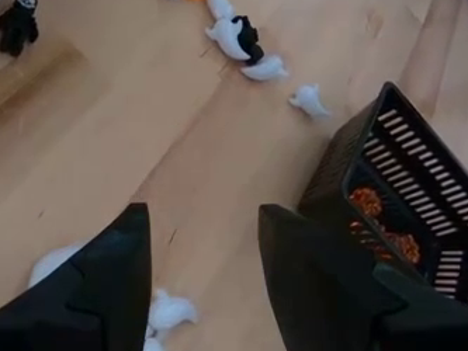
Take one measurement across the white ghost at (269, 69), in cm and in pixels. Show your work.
True size ≈ 2.7 cm
Opposite edges: (249, 78), (283, 63)
Size in pixels = sqrt((283 - 249)^2 + (78 - 63)^2) = 37 px
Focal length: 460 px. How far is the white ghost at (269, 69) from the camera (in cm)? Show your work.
Depth = focal length * true size / size in pixels = 460 * 2.7 / 37 = 33.6 cm
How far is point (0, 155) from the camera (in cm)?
21.2
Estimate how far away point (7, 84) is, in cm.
22.6
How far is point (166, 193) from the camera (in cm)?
25.3
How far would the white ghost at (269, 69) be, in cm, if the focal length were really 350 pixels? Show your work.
Depth = focal length * true size / size in pixels = 350 * 2.7 / 37 = 25.5 cm
